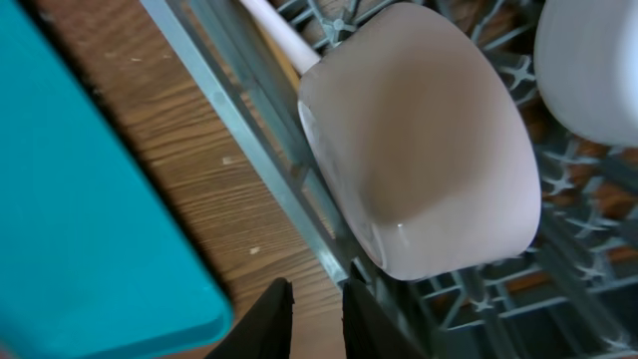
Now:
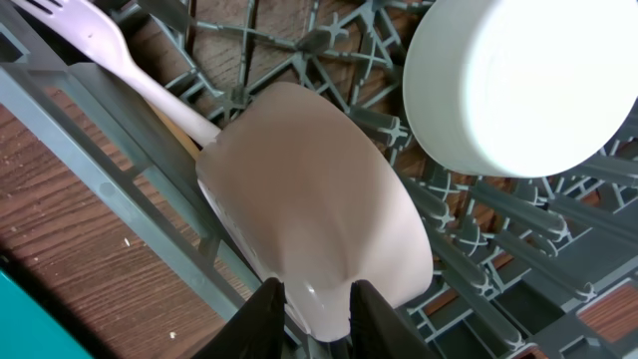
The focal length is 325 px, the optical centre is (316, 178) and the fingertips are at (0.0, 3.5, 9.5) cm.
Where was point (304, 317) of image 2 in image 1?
[384, 251]
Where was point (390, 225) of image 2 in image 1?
[500, 173]
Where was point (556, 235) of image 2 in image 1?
out of view
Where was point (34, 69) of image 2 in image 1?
out of view
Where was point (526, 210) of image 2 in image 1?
out of view
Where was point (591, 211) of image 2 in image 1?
out of view
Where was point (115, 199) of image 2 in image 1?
[224, 109]
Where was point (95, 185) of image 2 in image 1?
[209, 93]
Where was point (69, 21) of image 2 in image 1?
out of view
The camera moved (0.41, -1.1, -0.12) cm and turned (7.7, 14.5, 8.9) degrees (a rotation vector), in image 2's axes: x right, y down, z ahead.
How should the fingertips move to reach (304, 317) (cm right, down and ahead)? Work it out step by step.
Match in image 1: (384, 251)
Lens distortion: small
Corrected for the turn = (384, 251) rotated by (-7.7, -14.5, -8.9) degrees = (316, 291)
Parallax in y = 291 - 317 = -26 px
Pixels from centre = 291 - 178 = 113 px
Depth = (focal length · move down - pixels from centre · move ahead) / parallax = (325 · (-1.1) - 113 · (-0.12)) / (-26) = (-357.5 - (-13.56)) / (-26) = -343.94 / (-26) = 13.2 cm
Right of the camera = (x - centre x) · depth / focal length = (304 - 316) · 13.2 / 325 = -0.5 cm
Down from the camera = (y - centre y) · depth / focal length = (317 - 178) · 13.2 / 325 = 5.6 cm
Offset = (right, down, depth) - fingertips = (-0.5, 5.6, 13.2) - (0.0, 3.5, 9.5) = (-0.5, 2.1, 3.7) cm
Between the fingers? no
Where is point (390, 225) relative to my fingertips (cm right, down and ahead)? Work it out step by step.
Match in image 1: (500, 173)
Lens distortion: small
Corrected for the turn = (500, 173) rotated by (-7.7, -14.5, -8.9) degrees = (404, 195)
Parallax in y = 195 - 225 = -30 px
Pixels from centre = 195 - 178 = 17 px
Depth = (focal length · move down - pixels from centre · move ahead) / parallax = (325 · (-1.1) - 17 · (-0.12)) / (-30) = (-357.5 - (-2.04)) / (-30) = -355.46 / (-30) = 11.8 cm
Right of the camera = (x - centre x) · depth / focal length = (390 - 316) · 11.8 / 325 = 2.7 cm
Down from the camera = (y - centre y) · depth / focal length = (225 - 178) · 11.8 / 325 = 1.7 cm
Offset = (right, down, depth) - fingertips = (2.7, 1.7, 11.8) - (0.0, 3.5, 9.5) = (2.7, -1.8, 2.3) cm
Between the fingers? no
